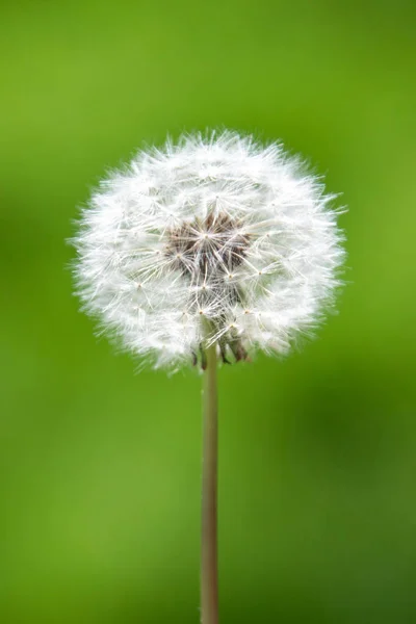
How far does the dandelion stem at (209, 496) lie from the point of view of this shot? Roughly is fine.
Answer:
That's 17 centimeters.
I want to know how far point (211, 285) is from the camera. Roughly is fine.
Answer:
I'd estimate 18 centimeters.
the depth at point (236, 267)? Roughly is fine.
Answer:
Roughly 18 centimeters from the viewpoint.
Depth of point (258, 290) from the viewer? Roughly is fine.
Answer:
That's 19 centimeters.
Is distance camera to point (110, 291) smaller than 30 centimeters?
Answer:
yes
